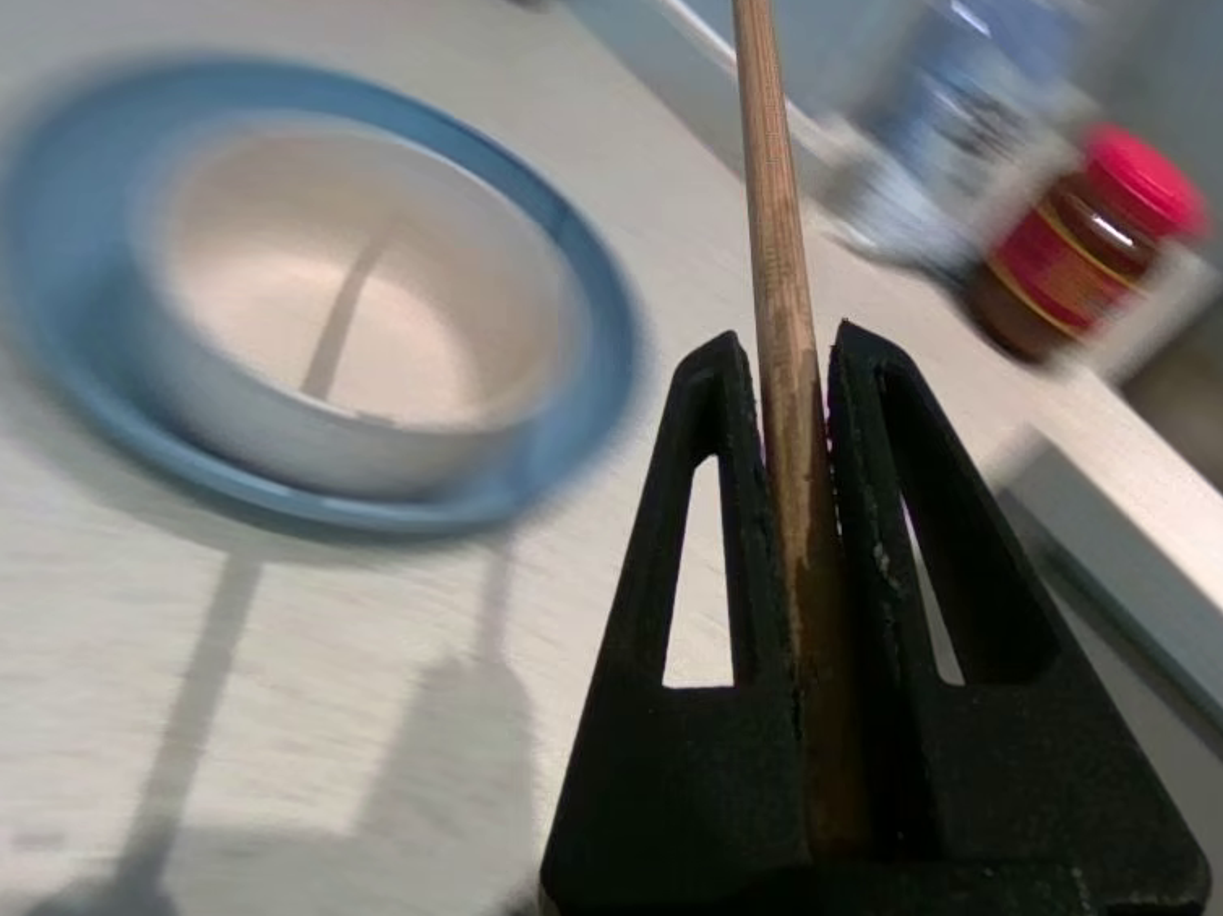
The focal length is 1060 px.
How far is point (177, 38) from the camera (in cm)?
42.4
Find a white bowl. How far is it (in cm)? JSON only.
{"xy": [364, 339], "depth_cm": 34.5}
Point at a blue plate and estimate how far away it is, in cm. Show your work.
Pixel: (90, 149)
Opposite edges: (1, 177), (620, 415)
Size in the image = sqrt((620 - 1)**2 + (415 - 177)**2) = 663 px
Real size ~ 19.2 cm
Distance from the camera = focal length * real size / size in the image = 1060 * 19.2 / 663 = 30.7 cm
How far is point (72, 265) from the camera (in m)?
0.31
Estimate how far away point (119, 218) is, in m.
0.33
